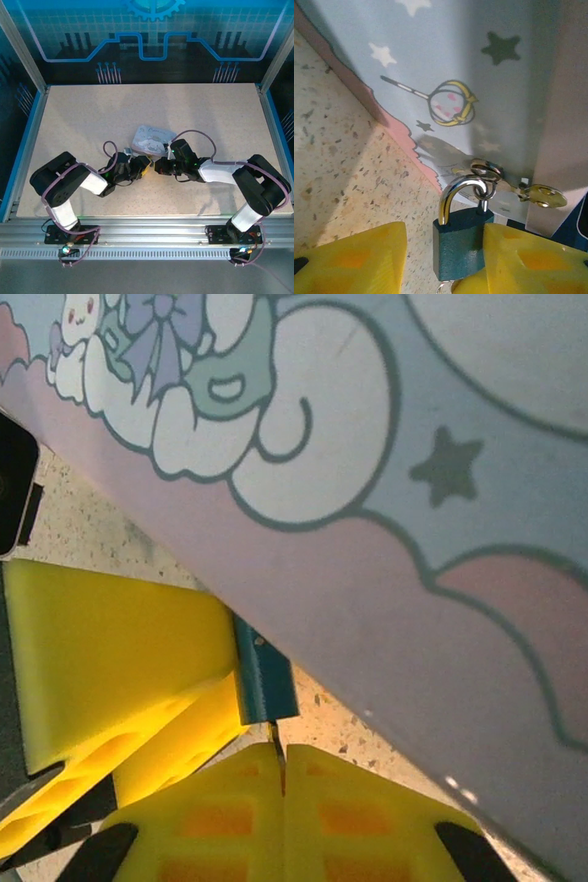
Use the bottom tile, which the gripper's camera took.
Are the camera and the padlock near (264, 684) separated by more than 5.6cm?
yep
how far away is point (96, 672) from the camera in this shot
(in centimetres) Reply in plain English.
From where the picture was taken, point (96, 672) is about 7.2cm away.
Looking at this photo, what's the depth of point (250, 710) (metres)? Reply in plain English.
Along the camera's viewing axis, point (250, 710) is 0.094m out.
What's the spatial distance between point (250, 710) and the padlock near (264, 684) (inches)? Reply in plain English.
The distance from point (250, 710) to the padlock near (264, 684) is 0.2in.
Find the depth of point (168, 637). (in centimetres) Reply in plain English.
Looking through the camera, point (168, 637) is about 8.3cm away.
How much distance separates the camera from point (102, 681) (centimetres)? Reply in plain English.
The distance from the camera to point (102, 681) is 7.2cm.
